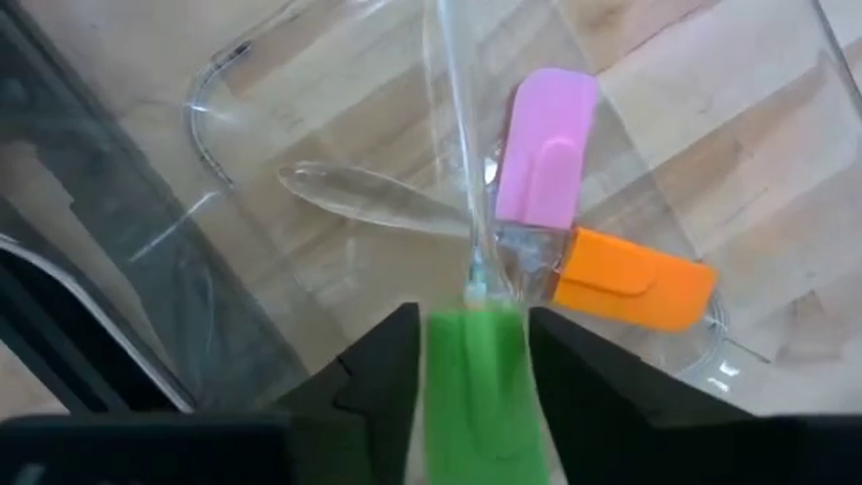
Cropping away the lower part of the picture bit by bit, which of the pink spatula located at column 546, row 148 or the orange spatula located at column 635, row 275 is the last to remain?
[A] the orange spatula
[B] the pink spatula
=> B
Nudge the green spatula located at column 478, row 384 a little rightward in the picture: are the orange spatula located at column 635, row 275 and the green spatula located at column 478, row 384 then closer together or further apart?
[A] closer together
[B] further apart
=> A
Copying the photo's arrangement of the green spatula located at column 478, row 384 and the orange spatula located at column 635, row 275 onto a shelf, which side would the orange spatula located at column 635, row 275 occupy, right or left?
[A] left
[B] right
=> B
